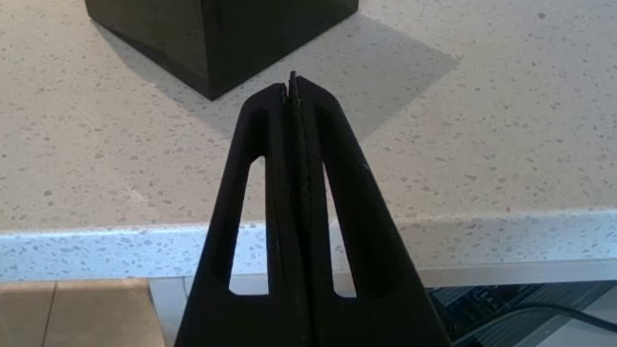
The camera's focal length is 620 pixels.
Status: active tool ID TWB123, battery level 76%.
### The counter at x=484, y=67 further away than point x=409, y=187? Write 1 for yes and 0 for no.
1

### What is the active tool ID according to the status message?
The active tool ID is TWB123.

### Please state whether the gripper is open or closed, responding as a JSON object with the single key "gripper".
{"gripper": "closed"}

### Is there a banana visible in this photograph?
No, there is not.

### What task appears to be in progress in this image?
Unclear; possibly approaching a dark object

